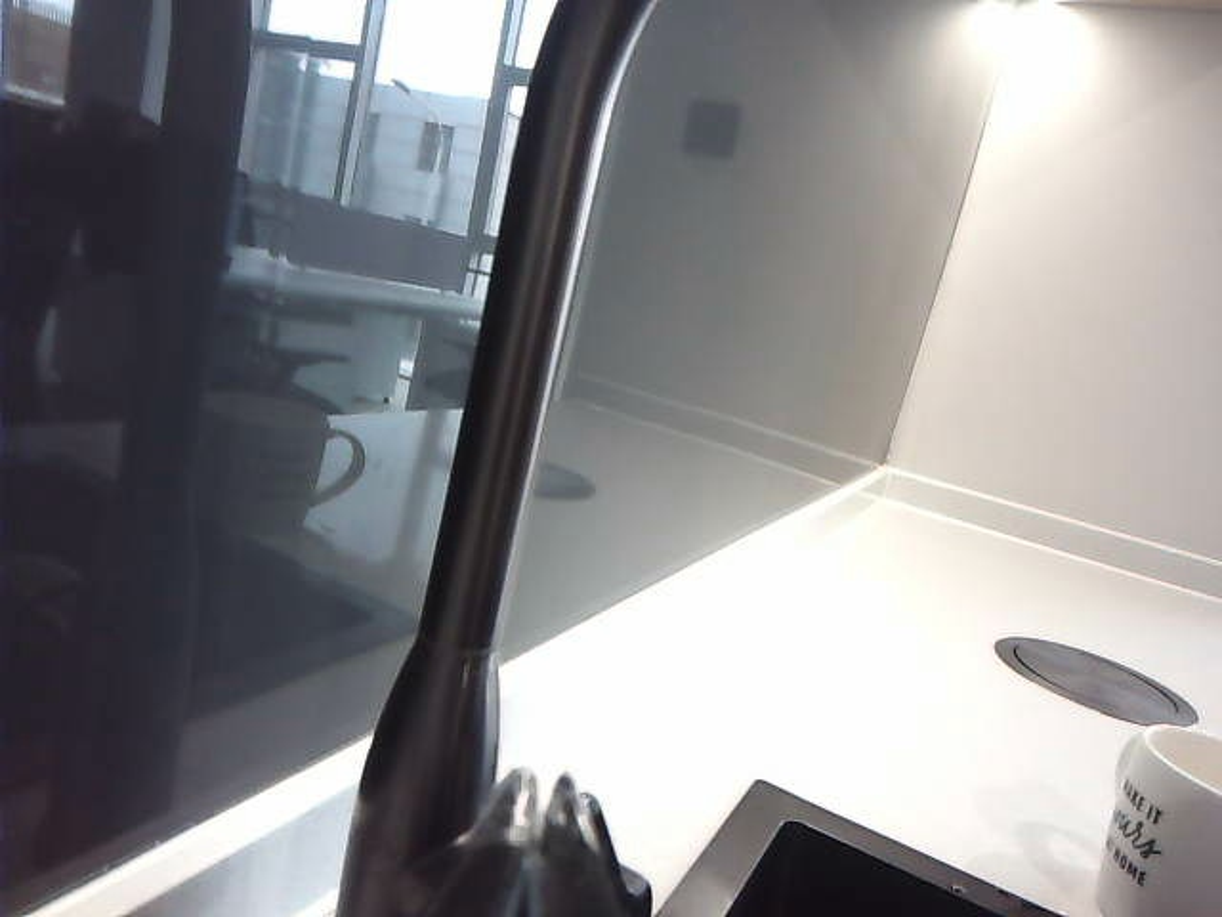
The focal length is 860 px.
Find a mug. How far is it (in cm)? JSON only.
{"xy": [260, 440], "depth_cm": 27.7}
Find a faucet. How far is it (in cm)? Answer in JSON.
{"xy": [430, 768], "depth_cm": 25.1}
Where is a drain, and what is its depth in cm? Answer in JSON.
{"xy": [1104, 686], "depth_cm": 76.5}
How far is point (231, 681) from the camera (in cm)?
29.6
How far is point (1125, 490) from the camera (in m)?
1.151
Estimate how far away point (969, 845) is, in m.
0.479
